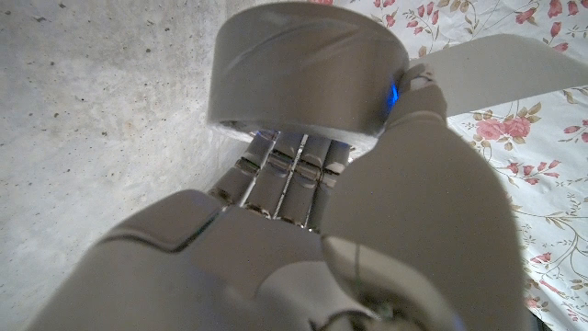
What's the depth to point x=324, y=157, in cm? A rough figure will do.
Approximately 12 cm.
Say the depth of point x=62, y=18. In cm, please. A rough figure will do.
The depth is 29 cm.
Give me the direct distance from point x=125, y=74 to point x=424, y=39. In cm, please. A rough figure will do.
Around 68 cm, point to point.
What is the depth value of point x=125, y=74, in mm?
405 mm from the camera.
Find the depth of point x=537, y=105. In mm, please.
About 465 mm.
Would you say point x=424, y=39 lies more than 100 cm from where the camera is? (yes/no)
No
